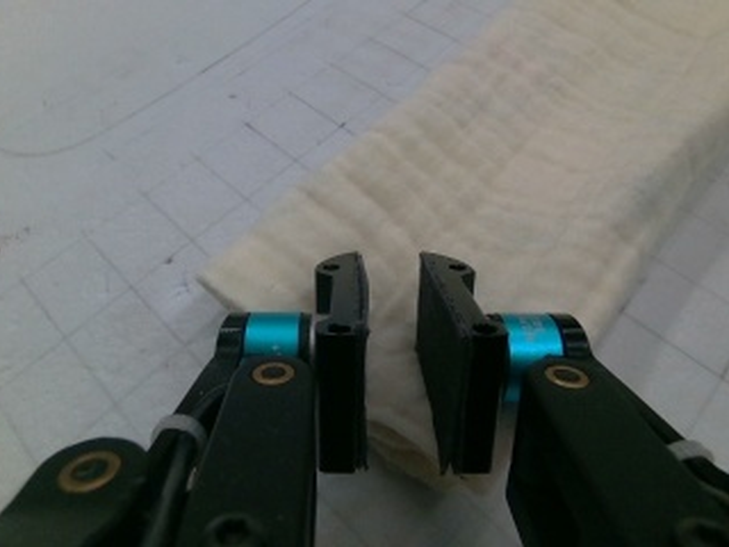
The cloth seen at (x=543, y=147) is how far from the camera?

Around 0.146 m.

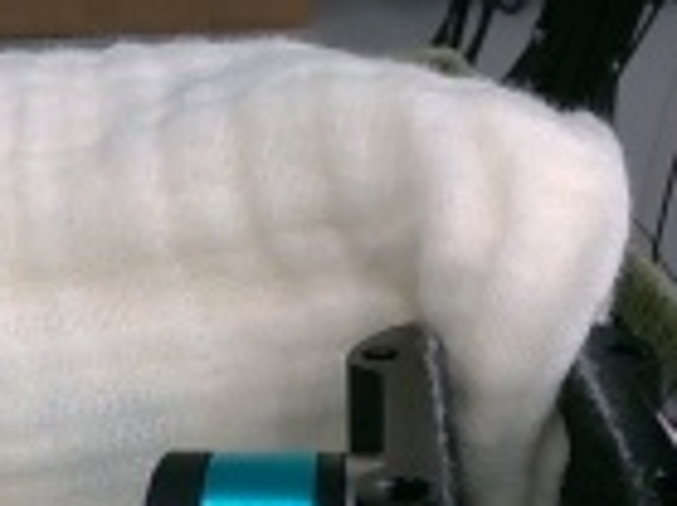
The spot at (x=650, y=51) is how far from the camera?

Around 2.037 m.

